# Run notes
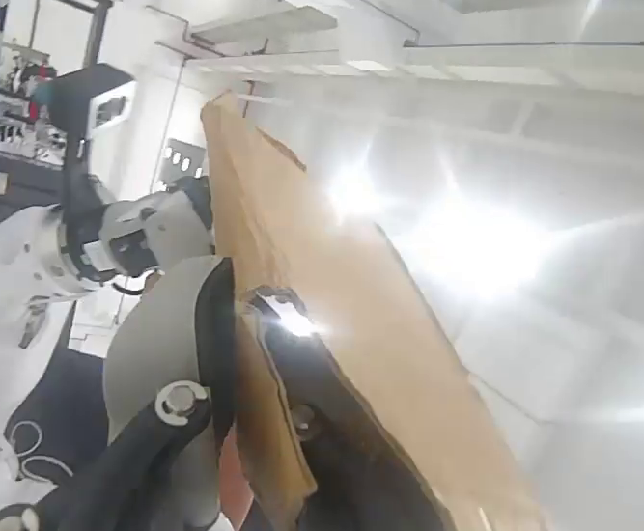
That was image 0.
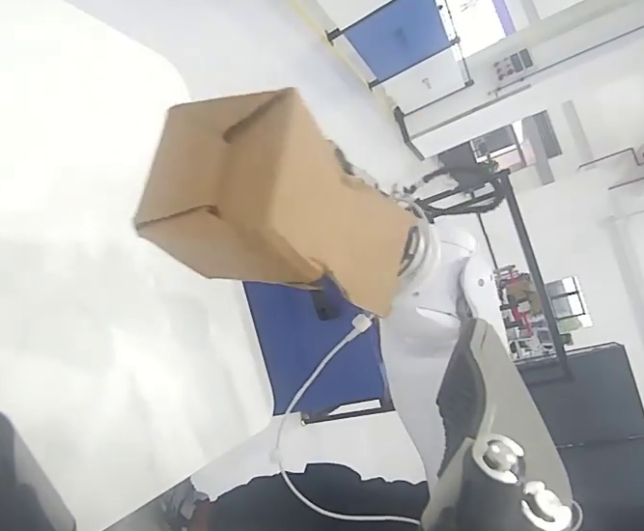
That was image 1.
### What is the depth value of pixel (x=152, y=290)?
53cm

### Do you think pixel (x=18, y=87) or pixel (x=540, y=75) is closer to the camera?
pixel (x=18, y=87)

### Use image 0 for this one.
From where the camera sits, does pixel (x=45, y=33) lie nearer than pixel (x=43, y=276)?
no

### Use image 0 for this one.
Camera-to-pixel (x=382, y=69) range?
643cm

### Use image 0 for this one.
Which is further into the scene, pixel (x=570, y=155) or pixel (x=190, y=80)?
pixel (x=190, y=80)

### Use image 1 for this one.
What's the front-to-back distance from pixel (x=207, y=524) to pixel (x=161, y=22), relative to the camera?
106cm

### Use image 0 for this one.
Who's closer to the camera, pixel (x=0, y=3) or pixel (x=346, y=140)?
pixel (x=0, y=3)

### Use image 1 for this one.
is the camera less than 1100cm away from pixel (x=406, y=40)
yes

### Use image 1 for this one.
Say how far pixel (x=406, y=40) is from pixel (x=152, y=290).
541cm

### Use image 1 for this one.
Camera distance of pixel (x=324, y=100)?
405cm

